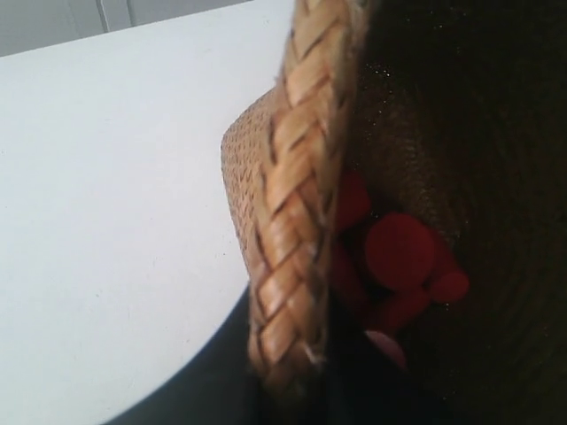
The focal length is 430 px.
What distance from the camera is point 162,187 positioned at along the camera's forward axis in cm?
48.4

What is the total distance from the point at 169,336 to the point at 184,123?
0.26 m

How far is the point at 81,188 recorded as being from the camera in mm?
472

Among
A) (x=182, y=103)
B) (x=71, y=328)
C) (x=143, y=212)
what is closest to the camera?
(x=71, y=328)

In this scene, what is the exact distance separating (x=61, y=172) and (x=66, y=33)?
23.1cm

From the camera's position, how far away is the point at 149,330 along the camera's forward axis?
39.9 centimetres

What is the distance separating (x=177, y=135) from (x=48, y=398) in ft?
0.98

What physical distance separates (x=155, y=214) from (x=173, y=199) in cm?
2.6

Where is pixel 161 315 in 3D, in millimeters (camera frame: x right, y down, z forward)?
(-112, 114, 408)

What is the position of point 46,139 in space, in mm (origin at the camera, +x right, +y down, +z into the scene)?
(-268, -61, 502)

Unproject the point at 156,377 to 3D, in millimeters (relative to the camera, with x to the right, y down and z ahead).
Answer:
(-108, 159, 379)

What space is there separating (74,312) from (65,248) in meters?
0.07

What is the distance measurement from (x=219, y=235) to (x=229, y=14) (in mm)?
385

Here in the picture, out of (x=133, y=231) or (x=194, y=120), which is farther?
(x=194, y=120)

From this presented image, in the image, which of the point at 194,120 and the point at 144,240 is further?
the point at 194,120

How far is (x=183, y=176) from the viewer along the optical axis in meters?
0.50

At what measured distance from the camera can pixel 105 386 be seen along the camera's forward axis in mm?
371

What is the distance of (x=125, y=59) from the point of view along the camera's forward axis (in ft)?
1.94

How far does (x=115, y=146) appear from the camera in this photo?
0.51 metres

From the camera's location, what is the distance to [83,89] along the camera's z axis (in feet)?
1.81

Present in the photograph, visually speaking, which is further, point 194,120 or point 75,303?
point 194,120

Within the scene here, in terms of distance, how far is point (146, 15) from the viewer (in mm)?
631

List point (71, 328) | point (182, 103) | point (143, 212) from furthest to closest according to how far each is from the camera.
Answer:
point (182, 103)
point (143, 212)
point (71, 328)
